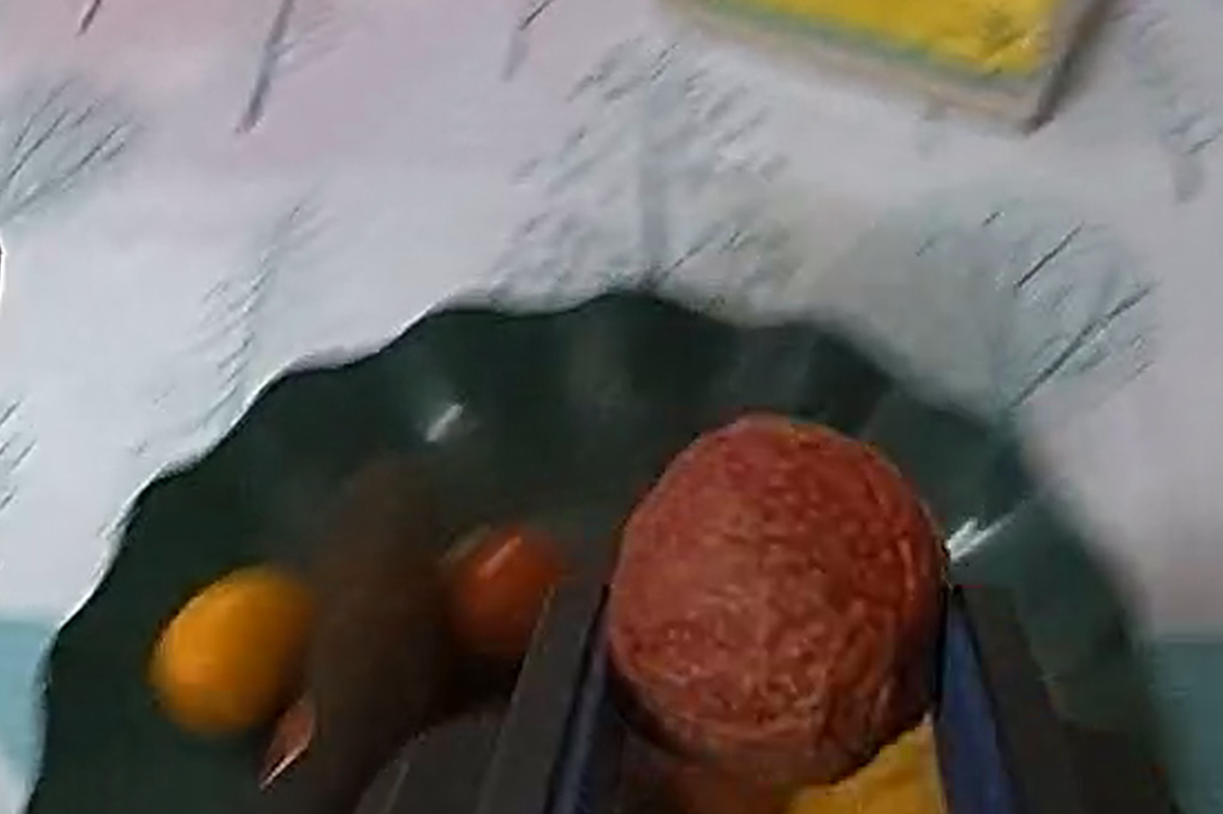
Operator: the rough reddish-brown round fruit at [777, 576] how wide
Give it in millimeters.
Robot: 26
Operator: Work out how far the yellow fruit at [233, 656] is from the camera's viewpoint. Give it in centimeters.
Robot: 26.3
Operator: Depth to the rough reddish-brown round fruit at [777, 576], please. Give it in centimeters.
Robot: 10.4
